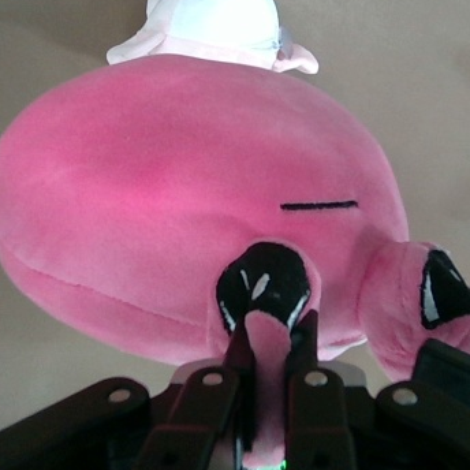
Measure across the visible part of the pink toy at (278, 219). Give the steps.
True size ≈ 12.6 cm
Edges: (94, 336), (383, 153)
Size in pixels = √((383 - 94)² + (336 - 153)²) = 342 px
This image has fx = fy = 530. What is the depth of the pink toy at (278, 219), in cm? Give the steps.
Depth = focal length × true size / size in pixels = 530 × 12.6 / 342 = 19.5 cm
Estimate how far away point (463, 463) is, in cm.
9.2
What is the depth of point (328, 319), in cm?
18.5
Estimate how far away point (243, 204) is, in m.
0.188
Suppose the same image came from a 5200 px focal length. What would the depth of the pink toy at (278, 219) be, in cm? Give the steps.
Depth = focal length × true size / size in pixels = 5200 × 12.6 / 342 = 191.6 cm
